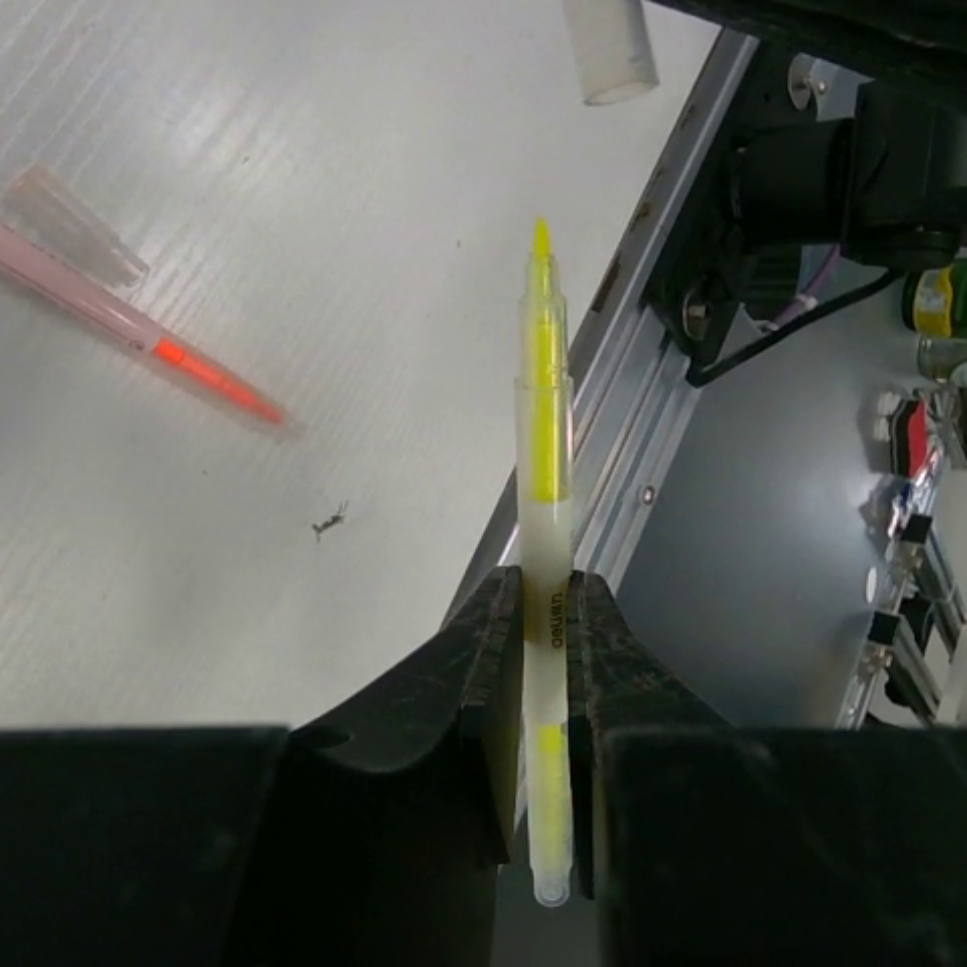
1. What's the spatial distance between the small cap at x=57, y=216 and the yellow pen at x=544, y=391 (inches)? Return JSON.
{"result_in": 5.9}
2. Ignore everything else; how wide is the small cap at x=57, y=216 (inches)? Return JSON.
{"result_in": 0.5}
3. Where along the depth axis is the yellow pen, counting from the camera (inches)? Return JSON.
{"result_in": 5.1}
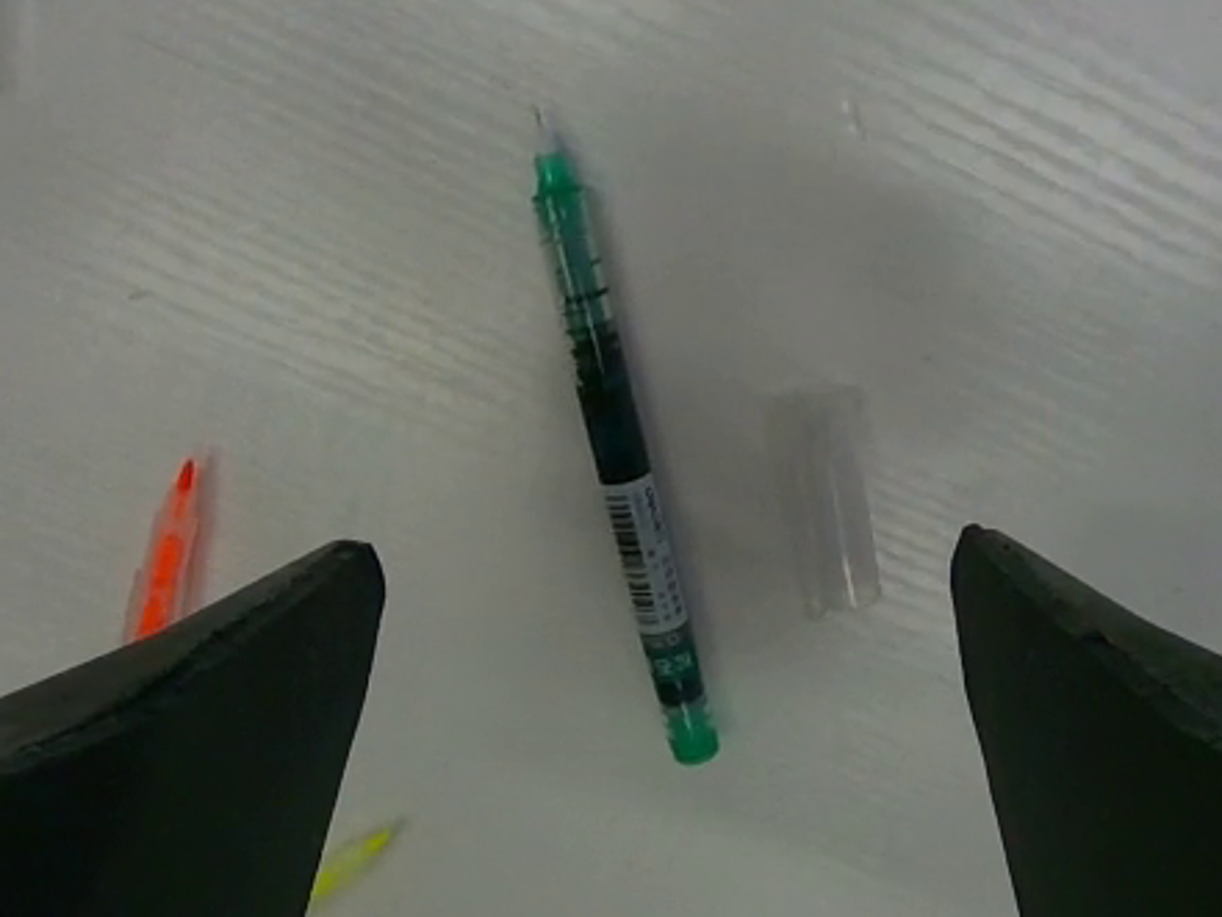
4. Ignore everything else; how wide is the pen cap at x=813, y=422 (inches)? Return JSON.
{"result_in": 0.6}
5. Where along the depth axis is the pen cap at x=813, y=422, counting from the camera (inches)? Return JSON.
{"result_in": 7.7}
